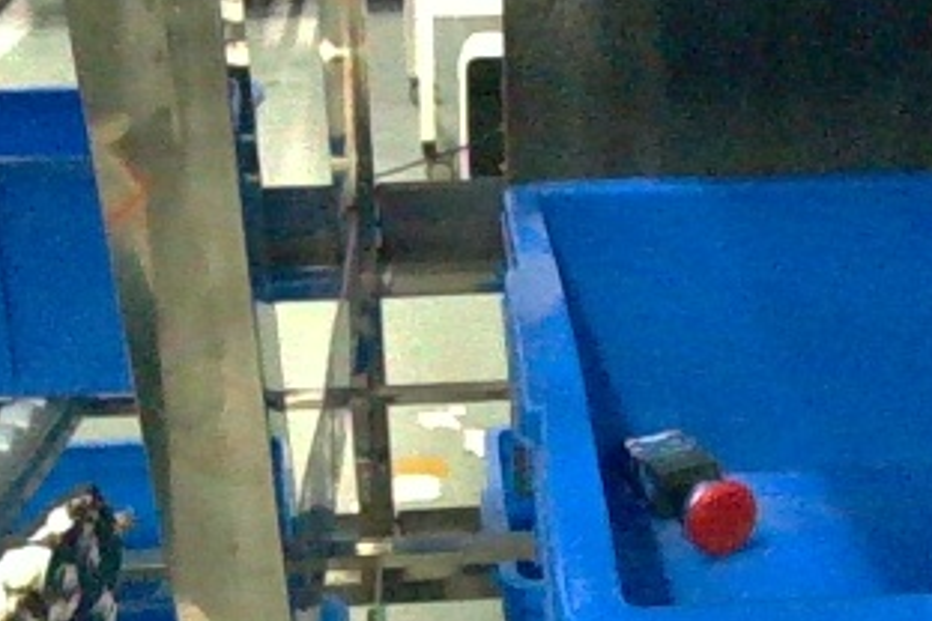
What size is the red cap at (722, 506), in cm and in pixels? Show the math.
Physical size ≈ 3.9 cm
Opposite edges: (707, 555), (732, 478)
Size in the image = sqrt((732 - 707)^2 + (555 - 478)^2) = 81 px
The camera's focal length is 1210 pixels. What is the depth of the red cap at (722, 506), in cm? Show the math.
Distance from the camera = focal length * physical size / size in the image = 1210 * 3.9 / 81 = 58.3 cm
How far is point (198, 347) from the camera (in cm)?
32.4
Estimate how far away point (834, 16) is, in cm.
59.2
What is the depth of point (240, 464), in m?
0.345
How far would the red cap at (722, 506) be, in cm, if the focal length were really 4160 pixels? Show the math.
Distance from the camera = focal length * physical size / size in the image = 4160 * 3.9 / 81 = 200.3 cm
